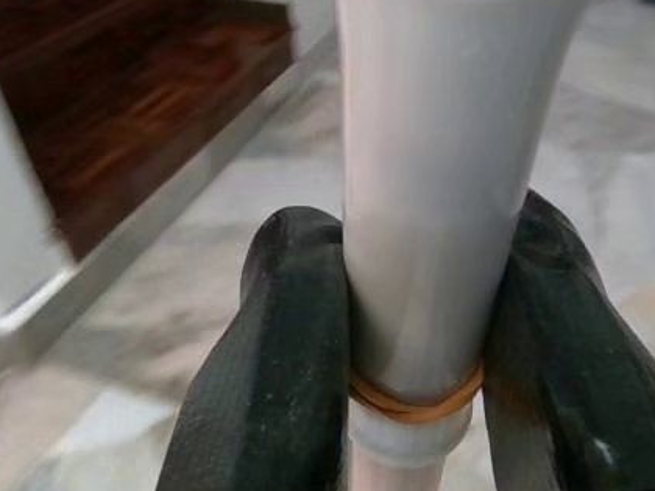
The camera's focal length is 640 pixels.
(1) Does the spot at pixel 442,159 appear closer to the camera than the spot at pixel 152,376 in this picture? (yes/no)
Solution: Yes
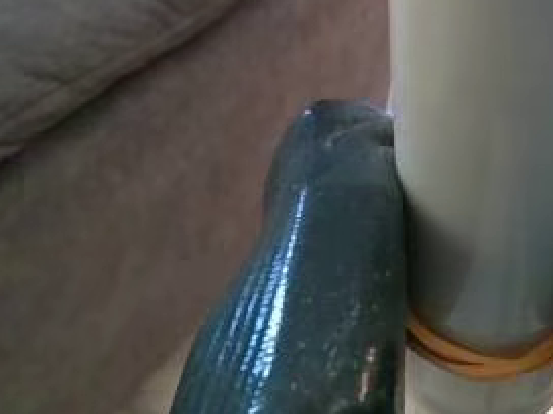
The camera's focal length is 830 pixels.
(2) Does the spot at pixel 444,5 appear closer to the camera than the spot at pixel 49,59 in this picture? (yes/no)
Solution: Yes
